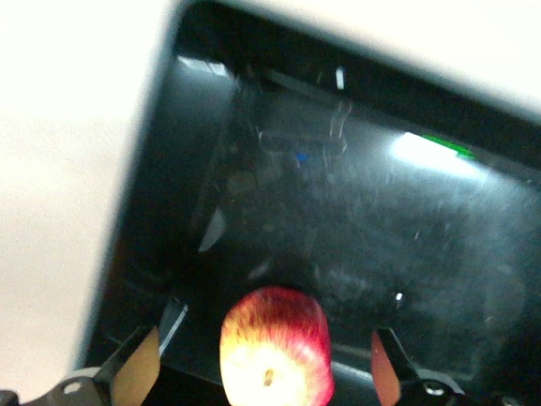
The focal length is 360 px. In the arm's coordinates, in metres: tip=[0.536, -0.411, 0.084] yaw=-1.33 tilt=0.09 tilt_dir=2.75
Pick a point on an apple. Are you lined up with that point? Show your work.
Apple: pixel (276, 341)
Spot straight below the gripper: (270, 321)
Gap right in the image ≈ 0.003 m
Gap up in the image ≈ -0.008 m
Image right, in the arm's axes = (cos(yaw), sin(yaw)) = (cos(-1.33), sin(-1.33)) = (0.238, -0.971)
Image up, in the arm's axes = (-sin(yaw), cos(yaw)) = (0.971, 0.238)
Move = gap right · image right + gap up · image up = 0.003 · (0.238, -0.971) + (-0.008) · (0.971, 0.238) = (-0.007, -0.005) m
Target = tip + move = (0.536, -0.411) + (-0.007, -0.005) = (0.529, -0.416) m
Distance to move = √((-0.007)² + (-0.005)²) = 0.009 m
Lined up (within 0.02 m)? 0.009 < 0.02, so yes
